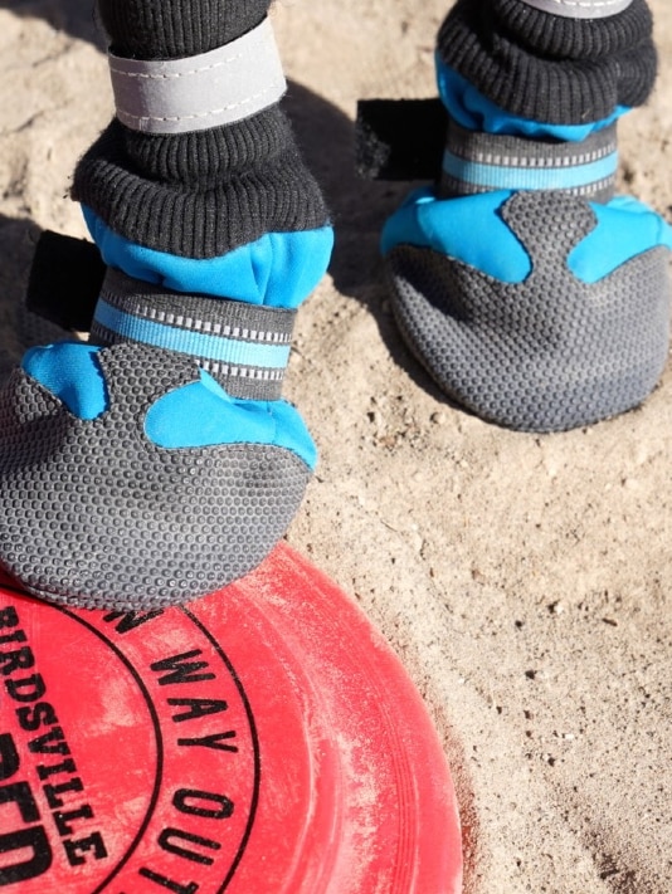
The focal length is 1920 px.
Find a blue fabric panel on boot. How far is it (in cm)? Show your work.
Position in the image: (228, 272)
Edges: (102, 254), (324, 272)
Span in the image = √((324 - 102)² + (272 - 254)²) = 223 px
Real span ≈ 5.6 cm
Distance from the camera = focal length · real span / span in the image = 1920 · 5.6 / 223 = 48.2 cm
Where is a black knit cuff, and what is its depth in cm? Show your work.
Position in the image: (201, 186)
Edges: (73, 189), (317, 186)
Span in the image = √((317 - 73)² + (189 - 186)²) = 244 px
Real span ≈ 6.1 cm
Distance from the camera = focal length · real span / span in the image = 1920 · 6.1 / 244 = 48.0 cm
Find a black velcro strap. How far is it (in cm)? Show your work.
Position in the image: (64, 281)
Edges: (62, 235), (68, 328)
Span in the image = √((68 - 62)² + (328 - 235)²) = 93 px
Real span ≈ 2.7 cm
Distance from the camera = focal length · real span / span in the image = 1920 · 2.7 / 93 = 55.7 cm
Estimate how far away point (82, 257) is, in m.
0.544
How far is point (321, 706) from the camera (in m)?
0.486
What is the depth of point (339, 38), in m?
0.733
